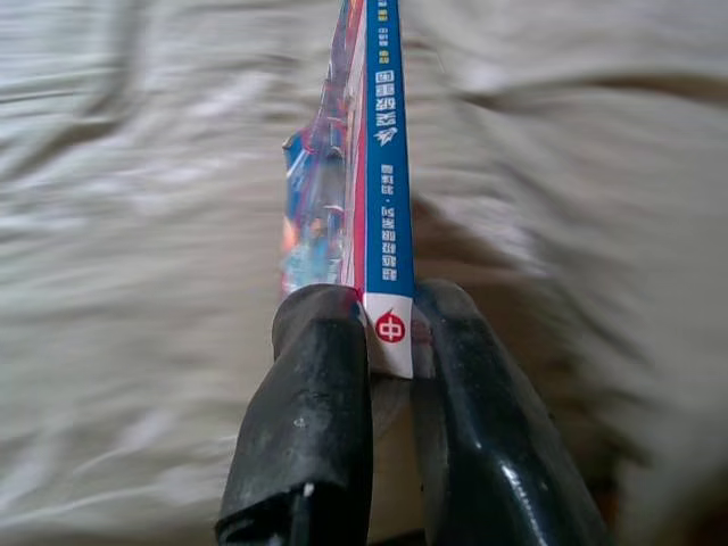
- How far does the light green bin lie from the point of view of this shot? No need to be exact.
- Not in view.
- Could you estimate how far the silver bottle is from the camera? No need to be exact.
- Not in this picture.
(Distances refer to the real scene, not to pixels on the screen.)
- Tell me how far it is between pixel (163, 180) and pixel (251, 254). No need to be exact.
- 4 inches.
